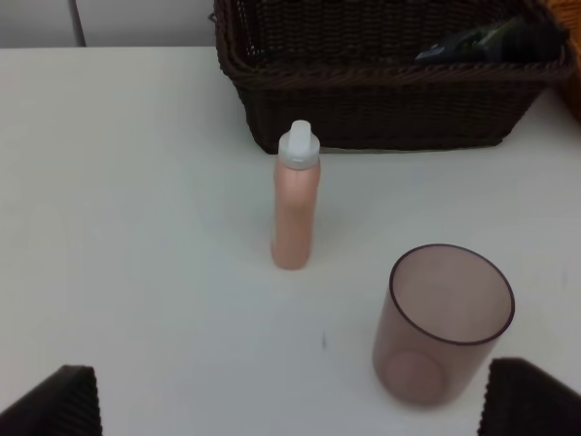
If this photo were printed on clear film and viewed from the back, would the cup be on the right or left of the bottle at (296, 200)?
left
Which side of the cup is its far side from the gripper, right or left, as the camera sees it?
right
